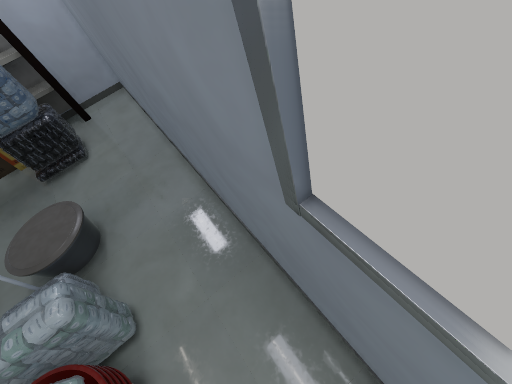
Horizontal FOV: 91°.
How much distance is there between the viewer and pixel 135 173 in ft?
8.195

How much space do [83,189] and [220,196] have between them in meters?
1.589

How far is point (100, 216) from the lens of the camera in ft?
7.417

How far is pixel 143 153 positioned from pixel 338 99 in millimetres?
2759

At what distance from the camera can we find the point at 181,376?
1380 millimetres

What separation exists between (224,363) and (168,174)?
1624 mm

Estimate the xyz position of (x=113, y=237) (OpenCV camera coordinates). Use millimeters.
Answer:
(-1177, 376, 2080)

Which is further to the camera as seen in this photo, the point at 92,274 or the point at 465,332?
the point at 92,274

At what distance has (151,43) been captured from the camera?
703 millimetres

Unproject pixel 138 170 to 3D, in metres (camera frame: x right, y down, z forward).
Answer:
(-1.173, -0.215, 2.514)

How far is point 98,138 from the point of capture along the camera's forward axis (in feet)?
10.032

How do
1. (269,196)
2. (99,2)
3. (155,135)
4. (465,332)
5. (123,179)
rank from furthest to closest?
1. (155,135)
2. (123,179)
3. (99,2)
4. (269,196)
5. (465,332)

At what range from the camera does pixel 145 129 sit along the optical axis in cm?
292.4

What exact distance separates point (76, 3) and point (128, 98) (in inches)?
72.70

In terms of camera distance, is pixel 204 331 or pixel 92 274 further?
pixel 92 274

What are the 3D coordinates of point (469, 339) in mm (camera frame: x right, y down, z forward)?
(222, 154, 262)

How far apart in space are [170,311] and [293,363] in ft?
2.654

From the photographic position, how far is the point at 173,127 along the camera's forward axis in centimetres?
160.6

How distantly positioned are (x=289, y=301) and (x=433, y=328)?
127.6 cm

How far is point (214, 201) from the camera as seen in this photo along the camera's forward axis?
2.047 meters

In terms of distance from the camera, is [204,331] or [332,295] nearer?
[332,295]

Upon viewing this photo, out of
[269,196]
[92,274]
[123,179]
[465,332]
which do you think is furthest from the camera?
[123,179]

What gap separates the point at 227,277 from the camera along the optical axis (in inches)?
64.80
